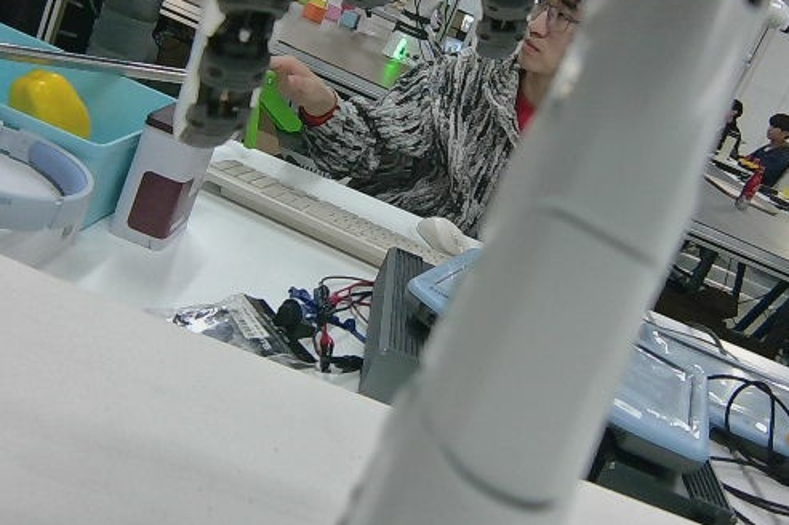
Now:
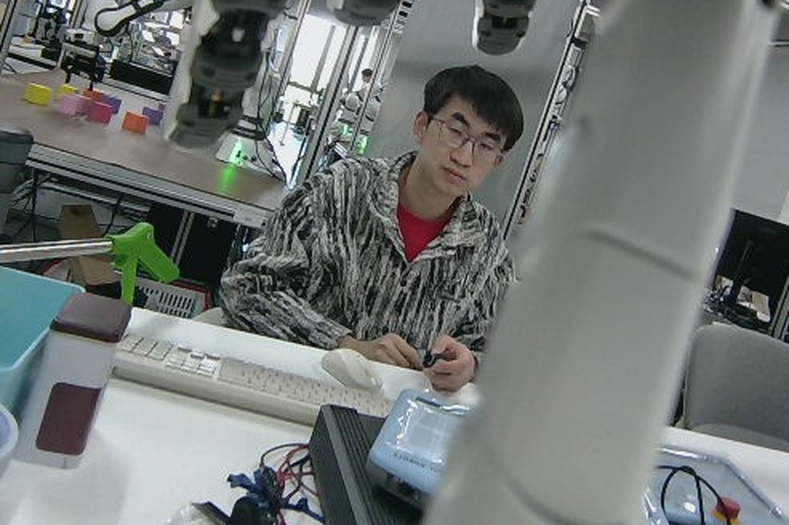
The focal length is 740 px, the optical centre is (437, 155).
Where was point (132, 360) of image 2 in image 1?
[233, 182]
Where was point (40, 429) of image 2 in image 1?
[132, 210]
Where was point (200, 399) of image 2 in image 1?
[289, 229]
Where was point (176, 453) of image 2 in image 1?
[251, 261]
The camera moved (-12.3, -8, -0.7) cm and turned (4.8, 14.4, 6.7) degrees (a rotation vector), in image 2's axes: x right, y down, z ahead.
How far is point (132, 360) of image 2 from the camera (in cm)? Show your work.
In image 1: (233, 182)
Lens distortion: small
Without the rotation = (233, 182) rotated by (-4.8, -14.4, -6.7) degrees = (20, 289)
Parallax in x = 20 - 132 = -112 px
Pixels from centre = 20 - 437 = -417 px
Depth = (focal length × move right - pixels from centre × move ahead) / parallax = (740 × (-12.3) - (-417) × (-0.7)) / (-112) = (-9102 - 291.9) / (-112) = -9393.9 / (-112) = 83.9 cm
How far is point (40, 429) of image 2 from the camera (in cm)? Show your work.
In image 1: (132, 210)
Lens distortion: small
Without the rotation = (132, 210) rotated by (-4.8, -14.4, -6.7) degrees = (-108, 340)
Parallax in x = -108 - 40 = -148 px
Pixels from centre = -108 - 437 = -545 px
Depth = (focal length × move right - pixels from centre × move ahead) / parallax = (740 × (-12.3) - (-545) × (-0.7)) / (-148) = (-9102 - 381.5) / (-148) = -9483.5 / (-148) = 64.1 cm
